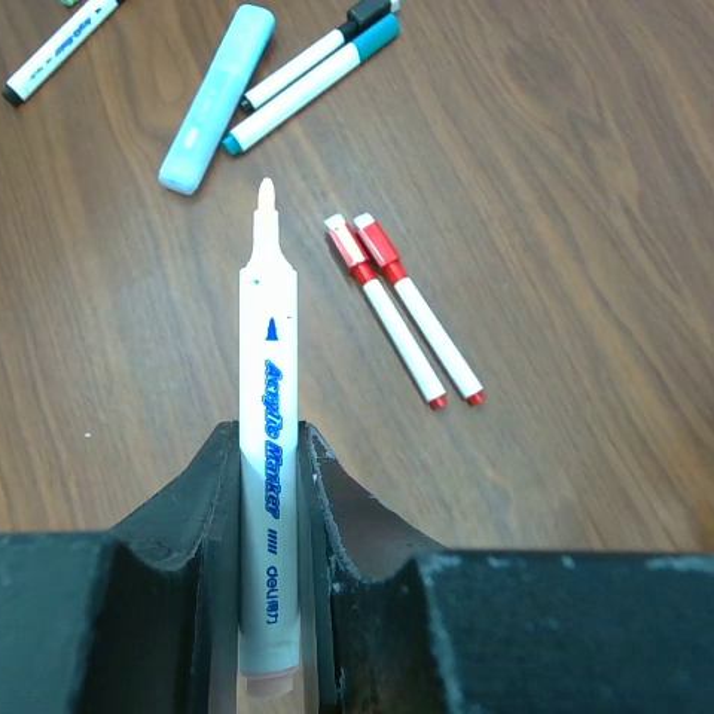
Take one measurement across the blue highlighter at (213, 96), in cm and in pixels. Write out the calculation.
True span ~ 2.3 cm
Edges: (198, 89), (235, 107)
Apparent span = sqrt((235 - 198)**2 + (107 - 89)**2) = 41 px
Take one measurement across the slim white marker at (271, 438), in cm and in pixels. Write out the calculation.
True span ~ 1.2 cm
Edges: (240, 438), (296, 438)
Apparent span = 296 - 240 = 56 px
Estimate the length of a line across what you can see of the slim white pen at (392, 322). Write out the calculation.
True span ~ 11.1 cm
Edges: (331, 218), (441, 406)
Apparent span = sqrt((441 - 331)**2 + (406 - 218)**2) = 218 px
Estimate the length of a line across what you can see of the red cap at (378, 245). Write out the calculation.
True span ~ 3.9 cm
Edges: (360, 216), (400, 279)
Apparent span = sqrt((400 - 360)**2 + (279 - 216)**2) = 75 px
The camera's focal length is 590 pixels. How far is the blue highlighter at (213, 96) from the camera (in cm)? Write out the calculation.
Distance = focal length * true span / apparent span = 590 * 2.3 / 41 = 33.1 cm
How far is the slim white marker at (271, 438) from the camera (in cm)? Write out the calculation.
Distance = focal length * true span / apparent span = 590 * 1.2 / 56 = 12.6 cm
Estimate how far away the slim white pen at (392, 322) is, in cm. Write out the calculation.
Distance = focal length * true span / apparent span = 590 * 11.1 / 218 = 30.0 cm
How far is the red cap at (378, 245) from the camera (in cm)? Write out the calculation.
Distance = focal length * true span / apparent span = 590 * 3.9 / 75 = 30.7 cm
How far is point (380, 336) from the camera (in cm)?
29.7
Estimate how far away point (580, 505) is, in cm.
26.7
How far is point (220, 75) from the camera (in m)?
0.325
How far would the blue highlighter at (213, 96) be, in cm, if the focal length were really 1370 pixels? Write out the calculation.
Distance = focal length * true span / apparent span = 1370 * 2.3 / 41 = 76.9 cm
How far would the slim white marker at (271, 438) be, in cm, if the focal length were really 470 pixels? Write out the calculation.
Distance = focal length * true span / apparent span = 470 * 1.2 / 56 = 10.1 cm
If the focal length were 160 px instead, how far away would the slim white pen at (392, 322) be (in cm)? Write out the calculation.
Distance = focal length * true span / apparent span = 160 * 11.1 / 218 = 8.1 cm
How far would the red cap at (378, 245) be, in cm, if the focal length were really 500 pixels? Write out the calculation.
Distance = focal length * true span / apparent span = 500 * 3.9 / 75 = 26.0 cm
